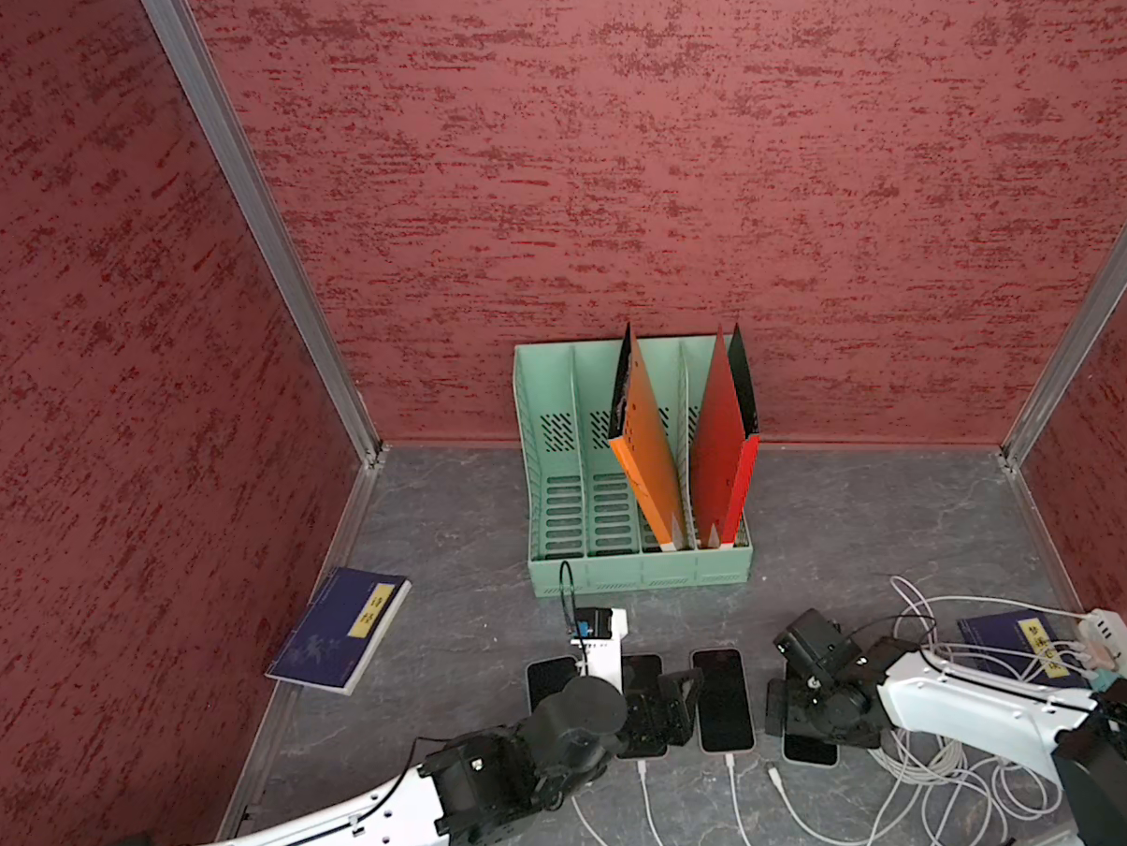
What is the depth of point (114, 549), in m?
0.694
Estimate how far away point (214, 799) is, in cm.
86.3
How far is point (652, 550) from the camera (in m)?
0.982
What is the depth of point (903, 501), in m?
1.163
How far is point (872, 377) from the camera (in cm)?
115.6
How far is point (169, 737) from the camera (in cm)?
76.8
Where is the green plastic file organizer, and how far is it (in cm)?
(590, 531), 111.2 cm
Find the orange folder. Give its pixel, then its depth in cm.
(641, 445), 85.8 cm
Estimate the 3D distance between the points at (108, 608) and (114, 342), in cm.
27.1
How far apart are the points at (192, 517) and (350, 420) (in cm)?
41.6
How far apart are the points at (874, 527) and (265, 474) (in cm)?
93.1
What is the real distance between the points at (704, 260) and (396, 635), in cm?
70.9
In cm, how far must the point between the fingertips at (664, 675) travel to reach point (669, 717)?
9.8
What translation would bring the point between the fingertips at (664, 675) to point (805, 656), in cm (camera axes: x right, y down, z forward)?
15.4, -2.4, -1.3
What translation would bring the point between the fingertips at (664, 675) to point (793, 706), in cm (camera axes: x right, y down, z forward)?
15.6, 5.4, 6.7
